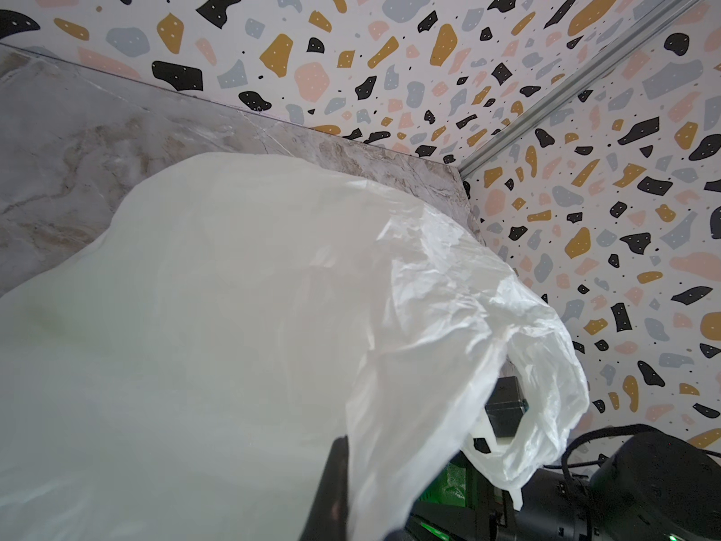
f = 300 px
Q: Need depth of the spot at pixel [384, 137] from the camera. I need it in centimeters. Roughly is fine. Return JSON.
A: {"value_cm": 63}
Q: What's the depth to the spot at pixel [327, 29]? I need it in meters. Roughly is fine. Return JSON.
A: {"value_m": 0.40}
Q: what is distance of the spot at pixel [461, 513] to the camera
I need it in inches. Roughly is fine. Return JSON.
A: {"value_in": 9}
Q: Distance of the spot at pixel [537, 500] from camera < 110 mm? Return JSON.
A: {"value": false}
